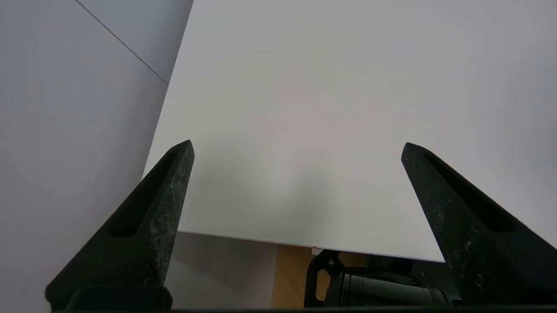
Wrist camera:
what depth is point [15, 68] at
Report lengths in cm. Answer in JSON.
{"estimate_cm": 23.3}
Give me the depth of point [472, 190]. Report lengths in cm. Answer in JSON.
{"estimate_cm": 8.7}
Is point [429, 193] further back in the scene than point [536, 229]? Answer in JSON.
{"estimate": false}
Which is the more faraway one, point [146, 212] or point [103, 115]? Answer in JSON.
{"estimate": "point [103, 115]"}
